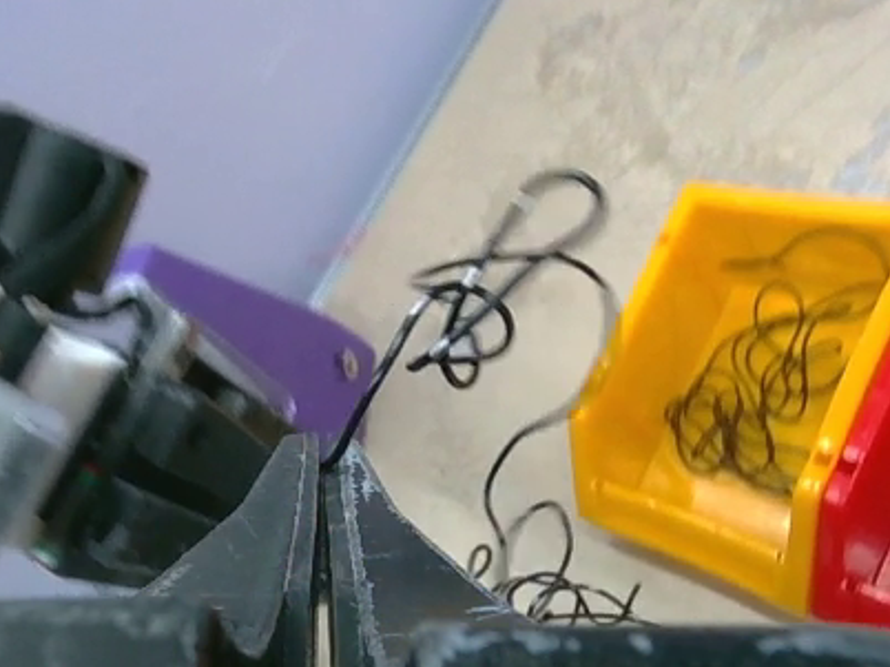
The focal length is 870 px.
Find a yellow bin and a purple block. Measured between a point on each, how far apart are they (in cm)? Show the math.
Yellow bin: pixel (720, 404), depth ≈ 46.4 cm
Purple block: pixel (306, 351), depth ≈ 59.7 cm
Gap across the image ≈ 22.7 cm
Depth gap = 59.7 - 46.4 = 13.3 cm
Total distance = √(gap across the image² + depth gap²) = √(22.7² + 13.3²) = 26.3 cm
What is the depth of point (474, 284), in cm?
62.3
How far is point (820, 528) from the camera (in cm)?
35.3
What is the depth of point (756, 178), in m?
0.52
